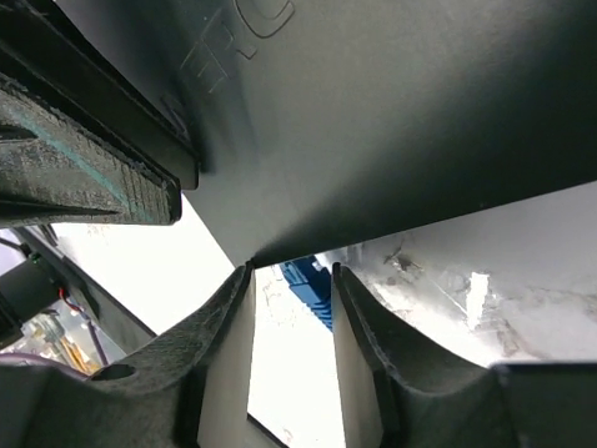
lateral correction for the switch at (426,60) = right
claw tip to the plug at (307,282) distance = 0.5 centimetres
